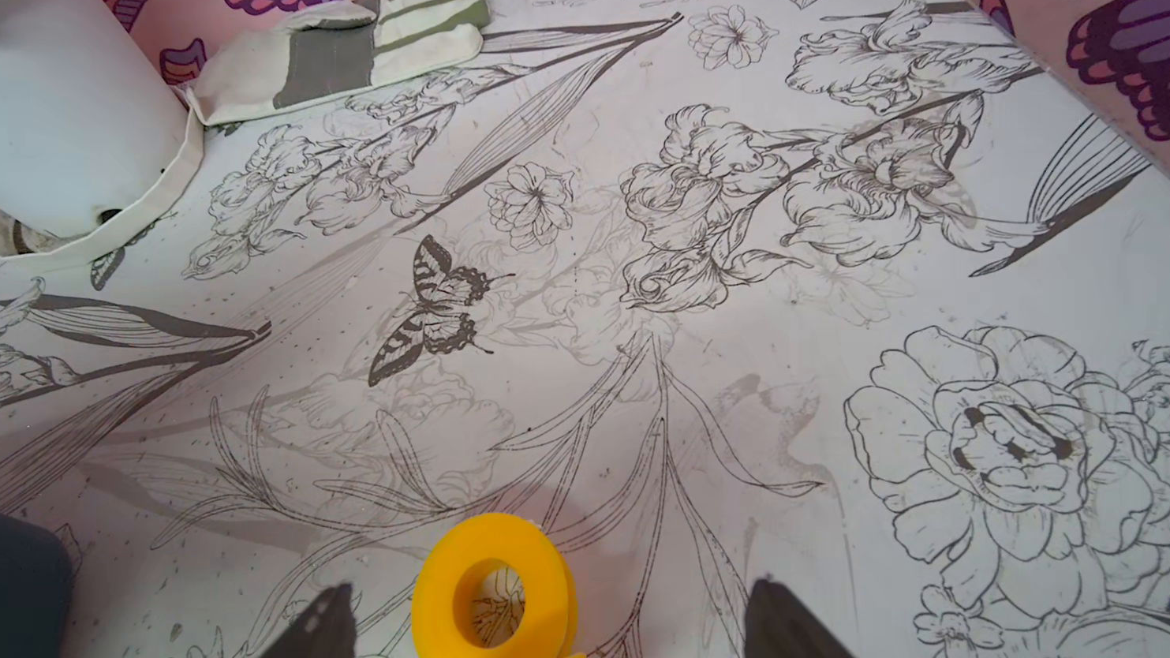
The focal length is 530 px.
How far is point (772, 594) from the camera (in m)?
0.091
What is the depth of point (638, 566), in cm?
21.2
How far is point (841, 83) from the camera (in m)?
0.319
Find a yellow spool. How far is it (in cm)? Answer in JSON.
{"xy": [492, 542], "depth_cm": 20.3}
